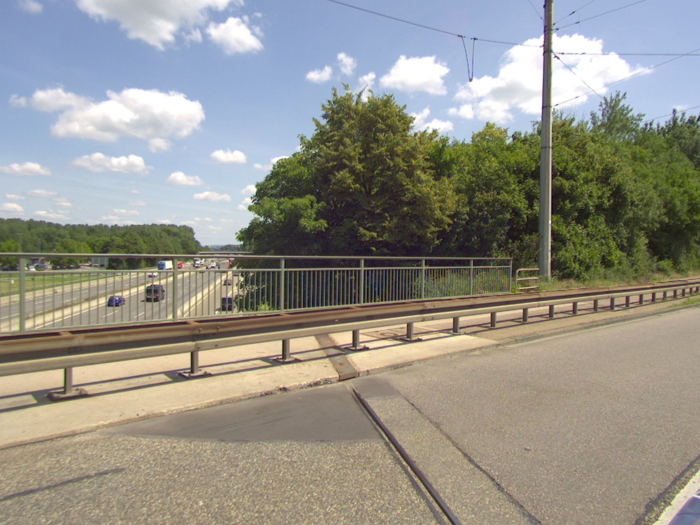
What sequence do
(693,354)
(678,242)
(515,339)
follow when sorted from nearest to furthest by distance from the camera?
(693,354) < (515,339) < (678,242)

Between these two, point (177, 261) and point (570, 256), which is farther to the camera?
point (570, 256)

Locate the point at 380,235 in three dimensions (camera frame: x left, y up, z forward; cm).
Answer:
(-109, 95, 1737)

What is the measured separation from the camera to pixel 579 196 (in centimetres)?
2272

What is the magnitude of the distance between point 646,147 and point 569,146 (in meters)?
16.5

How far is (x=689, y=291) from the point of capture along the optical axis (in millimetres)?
20163

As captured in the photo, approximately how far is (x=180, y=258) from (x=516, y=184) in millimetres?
18393

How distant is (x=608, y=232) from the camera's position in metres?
24.7

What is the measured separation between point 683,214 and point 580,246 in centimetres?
1870

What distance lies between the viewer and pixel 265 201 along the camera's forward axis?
17442 millimetres

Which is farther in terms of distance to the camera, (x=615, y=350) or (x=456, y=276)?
(x=456, y=276)

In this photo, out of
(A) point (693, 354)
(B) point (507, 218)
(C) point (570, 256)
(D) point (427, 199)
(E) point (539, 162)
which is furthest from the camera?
(E) point (539, 162)

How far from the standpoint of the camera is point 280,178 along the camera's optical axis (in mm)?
18815

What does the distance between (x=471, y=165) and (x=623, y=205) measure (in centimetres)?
1071

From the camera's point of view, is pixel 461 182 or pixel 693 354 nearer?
pixel 693 354

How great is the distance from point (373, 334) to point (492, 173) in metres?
13.9

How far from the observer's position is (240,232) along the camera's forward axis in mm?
17493

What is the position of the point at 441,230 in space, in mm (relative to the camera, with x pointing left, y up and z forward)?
(-3685, 1255, 19581)

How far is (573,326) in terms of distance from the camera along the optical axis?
10.8 meters

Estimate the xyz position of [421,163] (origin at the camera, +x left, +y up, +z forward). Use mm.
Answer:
(-2575, 3490, 17578)

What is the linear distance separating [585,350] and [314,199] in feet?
39.0

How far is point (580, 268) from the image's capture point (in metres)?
22.1

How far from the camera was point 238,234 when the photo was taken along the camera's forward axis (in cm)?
1731
